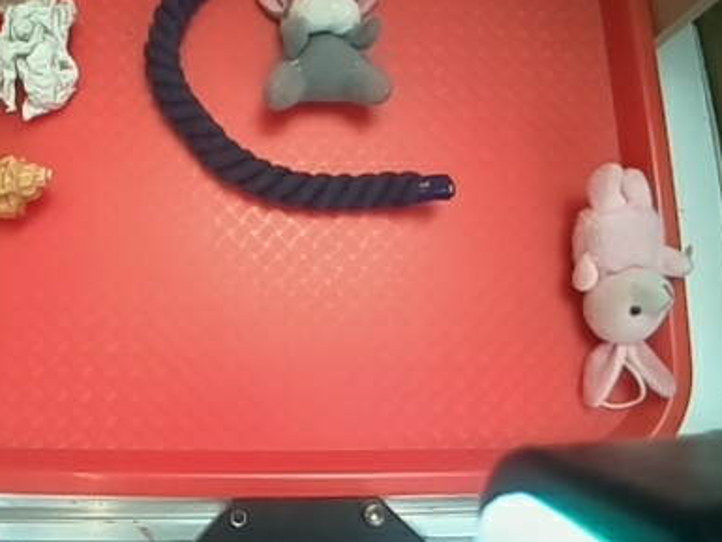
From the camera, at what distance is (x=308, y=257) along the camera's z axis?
306 millimetres

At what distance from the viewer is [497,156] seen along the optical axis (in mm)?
333

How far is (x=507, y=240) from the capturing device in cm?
32.7

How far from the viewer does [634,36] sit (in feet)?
1.150

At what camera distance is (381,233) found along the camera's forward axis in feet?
1.032

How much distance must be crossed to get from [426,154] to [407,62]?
5.0 cm

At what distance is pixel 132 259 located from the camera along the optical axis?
0.289m

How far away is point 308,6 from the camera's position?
29.5 cm

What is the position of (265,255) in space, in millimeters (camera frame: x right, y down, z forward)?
(-46, -8, 302)

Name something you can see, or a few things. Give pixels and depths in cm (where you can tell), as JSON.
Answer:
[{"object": "white paper", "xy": [25, 51], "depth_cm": 27.4}, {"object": "pink plush", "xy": [625, 282], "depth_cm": 31.7}, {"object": "navy rope", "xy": [207, 139]}, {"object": "red tray", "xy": [246, 394], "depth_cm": 29.1}]

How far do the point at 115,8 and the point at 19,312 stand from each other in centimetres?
16.4

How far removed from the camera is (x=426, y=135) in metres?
0.327

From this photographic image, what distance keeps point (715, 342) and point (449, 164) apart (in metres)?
0.179

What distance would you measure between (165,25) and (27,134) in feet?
0.290

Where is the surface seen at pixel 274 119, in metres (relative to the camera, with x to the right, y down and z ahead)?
(-0.043, -0.077, 0.312)
